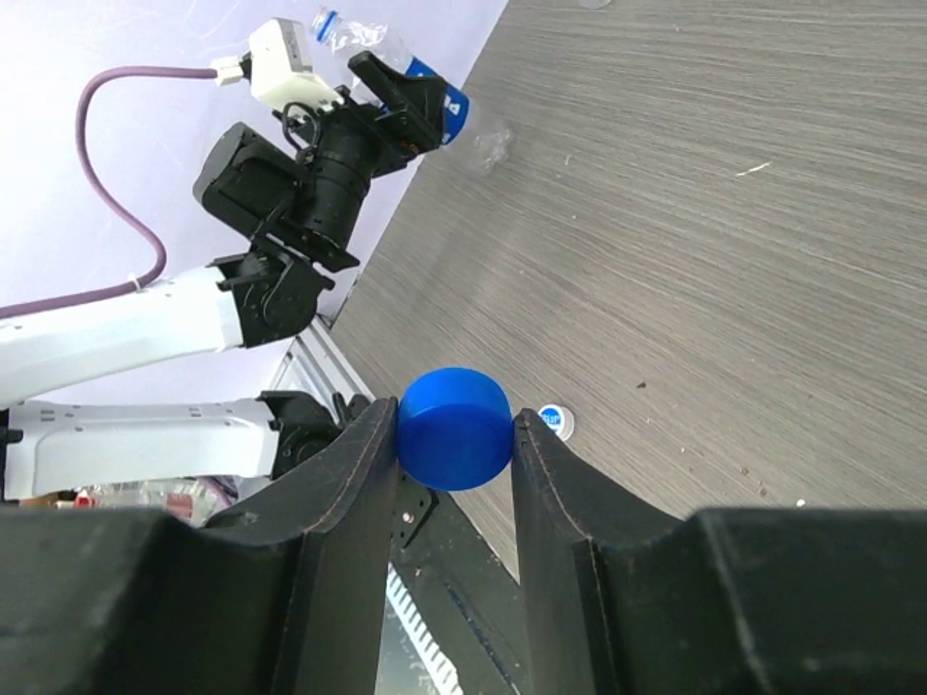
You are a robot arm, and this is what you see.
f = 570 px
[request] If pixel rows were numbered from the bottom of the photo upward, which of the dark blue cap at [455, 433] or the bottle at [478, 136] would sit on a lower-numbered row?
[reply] The dark blue cap.
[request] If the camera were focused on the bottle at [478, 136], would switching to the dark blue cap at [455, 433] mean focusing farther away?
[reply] No.
